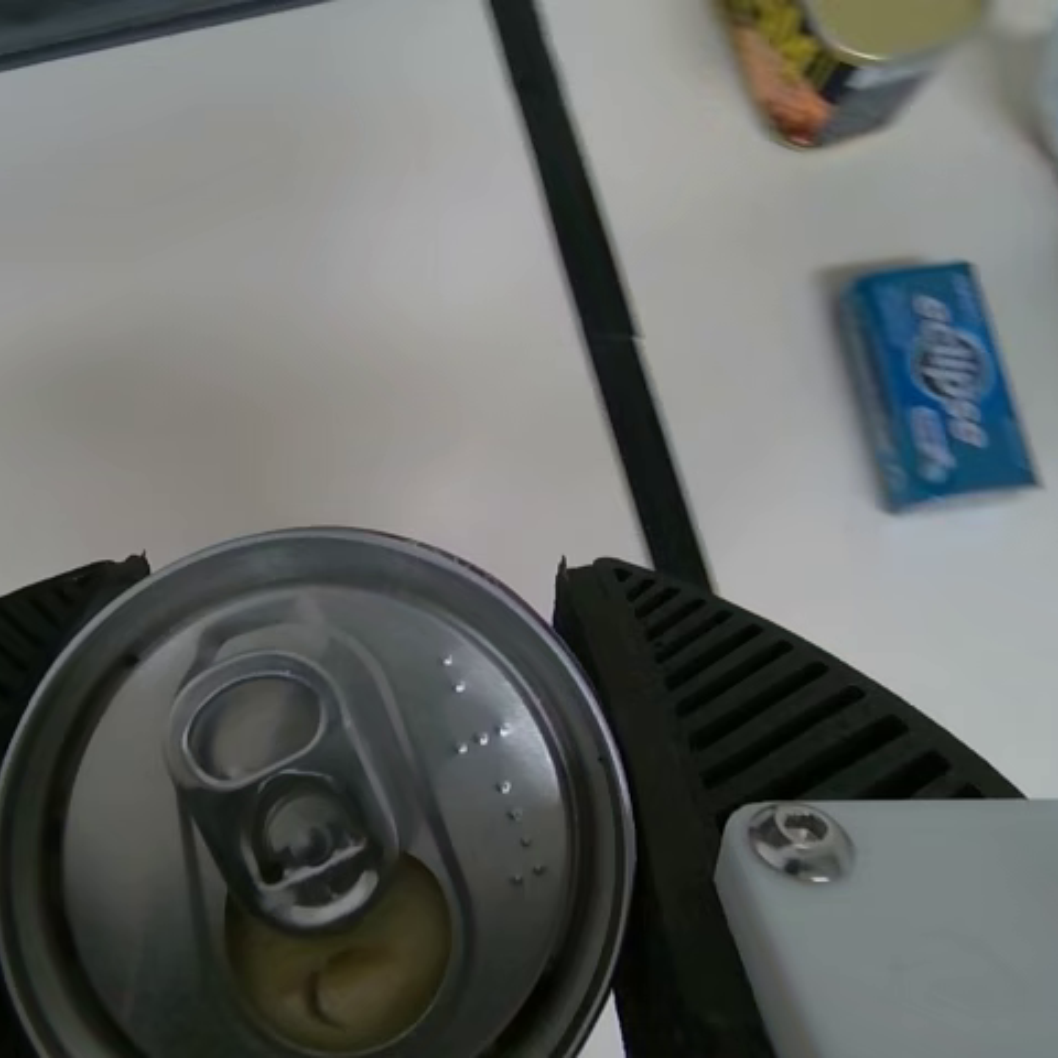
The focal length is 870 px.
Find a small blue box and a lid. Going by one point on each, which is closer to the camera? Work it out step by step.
Small blue box: pixel (942, 386), depth ~ 27.0 cm
Lid: pixel (340, 750), depth ~ 7.7 cm
Comparison: 7.7 < 27.0
Answer: lid
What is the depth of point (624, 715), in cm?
8.4
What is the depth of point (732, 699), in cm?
8.5
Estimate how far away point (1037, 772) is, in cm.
26.6
